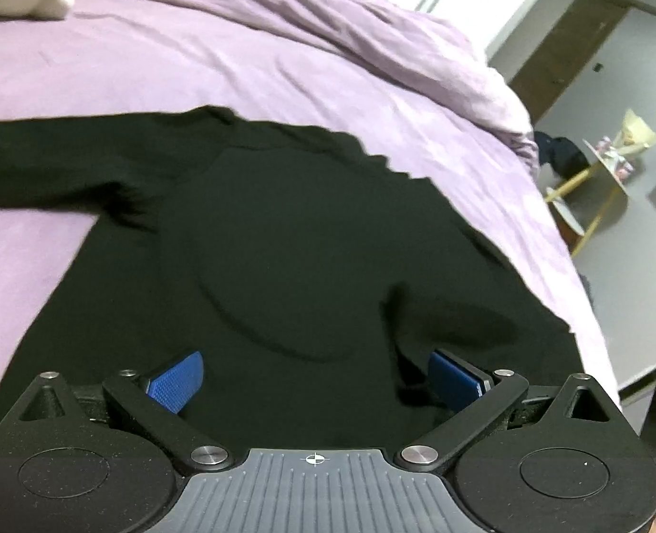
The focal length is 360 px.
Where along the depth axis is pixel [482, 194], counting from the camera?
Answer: 0.535 m
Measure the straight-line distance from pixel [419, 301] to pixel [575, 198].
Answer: 2.390 m
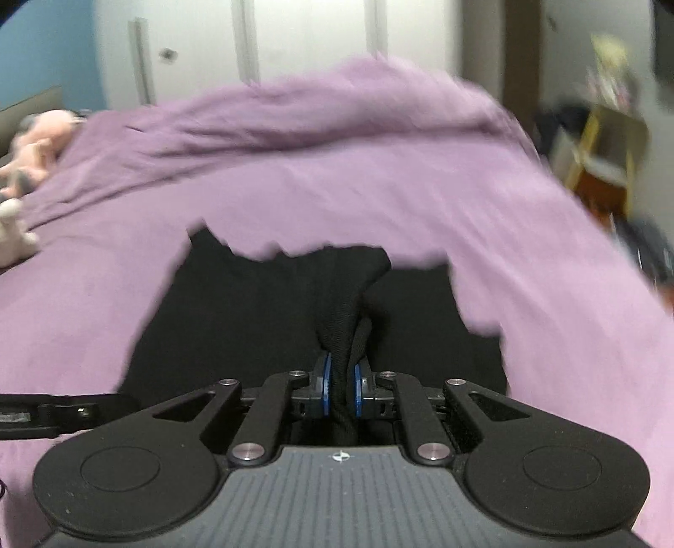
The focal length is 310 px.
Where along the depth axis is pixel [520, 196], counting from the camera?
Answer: 0.395 m
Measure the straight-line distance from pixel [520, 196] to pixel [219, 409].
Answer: 0.467 m
